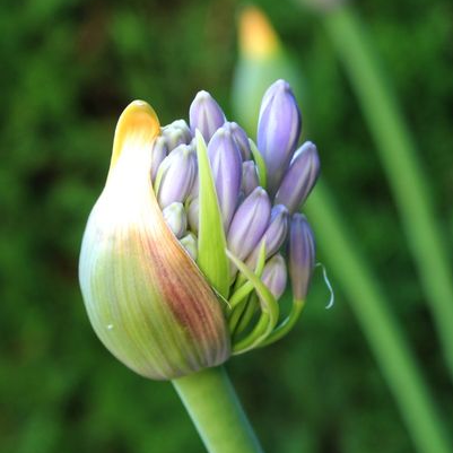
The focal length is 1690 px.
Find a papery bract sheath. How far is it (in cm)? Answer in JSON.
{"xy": [145, 270], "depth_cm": 30.3}
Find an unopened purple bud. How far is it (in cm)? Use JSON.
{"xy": [278, 131], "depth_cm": 32.7}
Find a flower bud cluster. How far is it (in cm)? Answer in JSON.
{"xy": [244, 186], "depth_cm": 31.8}
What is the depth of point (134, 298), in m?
0.30
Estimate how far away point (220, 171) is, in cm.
31.0
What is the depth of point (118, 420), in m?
0.90
